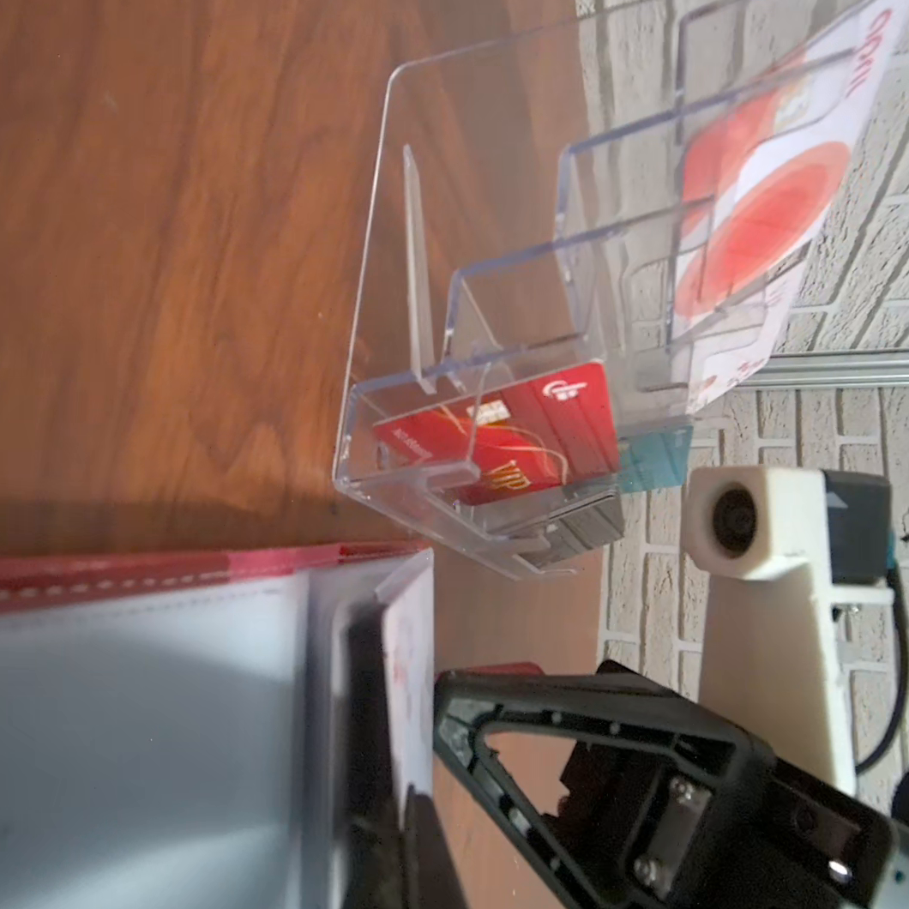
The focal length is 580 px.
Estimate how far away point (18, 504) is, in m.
0.066
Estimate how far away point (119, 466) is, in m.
0.078
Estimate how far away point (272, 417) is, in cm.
10.8
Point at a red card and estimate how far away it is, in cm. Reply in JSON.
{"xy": [542, 422], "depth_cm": 14.6}
